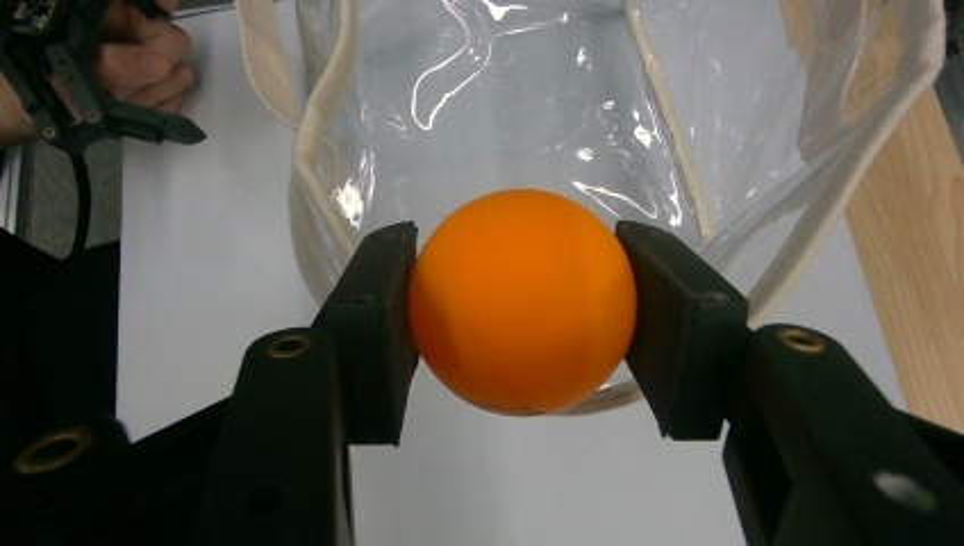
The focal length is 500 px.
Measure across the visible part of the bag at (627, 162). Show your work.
Physical size ~ 14.1 cm
Endpoints: (294, 162), (869, 162)
Size in pixels = 869 - 294 = 575 px
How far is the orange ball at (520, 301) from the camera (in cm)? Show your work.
Physical size ~ 4.1 cm
Endpoints: (410, 301), (635, 301)
Size in pixels = 635 - 410 = 225 px
Distance from the camera = focal length * physical size / size in pixels = 500 * 4.1 / 225 = 9.1 cm
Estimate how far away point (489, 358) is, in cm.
8.4
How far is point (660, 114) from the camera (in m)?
0.34
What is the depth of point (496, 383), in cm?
8.6
